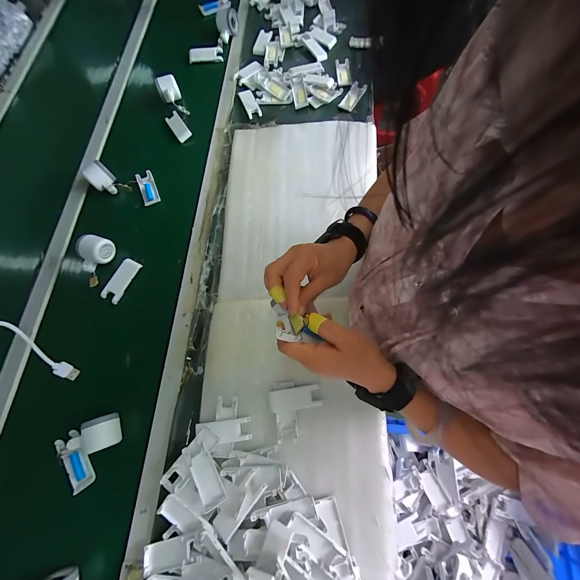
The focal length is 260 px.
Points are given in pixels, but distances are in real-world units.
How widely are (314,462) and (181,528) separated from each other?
0.245 meters

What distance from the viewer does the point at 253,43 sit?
854 mm

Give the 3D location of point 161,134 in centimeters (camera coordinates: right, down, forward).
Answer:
(-35.4, -42.9, 72.5)

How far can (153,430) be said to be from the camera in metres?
0.525

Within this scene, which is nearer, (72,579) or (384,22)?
(72,579)

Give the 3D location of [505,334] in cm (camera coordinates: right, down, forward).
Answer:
(16.2, 3.4, 19.8)

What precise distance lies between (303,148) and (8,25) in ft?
3.313

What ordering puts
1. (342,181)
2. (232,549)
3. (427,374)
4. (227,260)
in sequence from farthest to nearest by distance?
(342,181)
(227,260)
(232,549)
(427,374)

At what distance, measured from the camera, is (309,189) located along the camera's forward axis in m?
0.696

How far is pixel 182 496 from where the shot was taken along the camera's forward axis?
0.453 metres

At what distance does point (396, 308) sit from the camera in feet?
0.967

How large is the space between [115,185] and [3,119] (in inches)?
22.48

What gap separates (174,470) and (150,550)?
0.122 m

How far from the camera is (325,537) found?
0.420 metres

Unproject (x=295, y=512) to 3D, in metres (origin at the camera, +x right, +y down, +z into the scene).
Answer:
(0.009, 0.364, 0.430)

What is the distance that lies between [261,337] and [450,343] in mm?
369

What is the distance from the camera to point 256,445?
0.490 metres

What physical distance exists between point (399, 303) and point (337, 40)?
974 mm

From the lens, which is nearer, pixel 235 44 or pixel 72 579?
pixel 72 579

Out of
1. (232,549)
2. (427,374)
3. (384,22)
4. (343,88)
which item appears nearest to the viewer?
(427,374)

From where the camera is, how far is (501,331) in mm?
199

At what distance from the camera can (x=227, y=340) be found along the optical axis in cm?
54.1
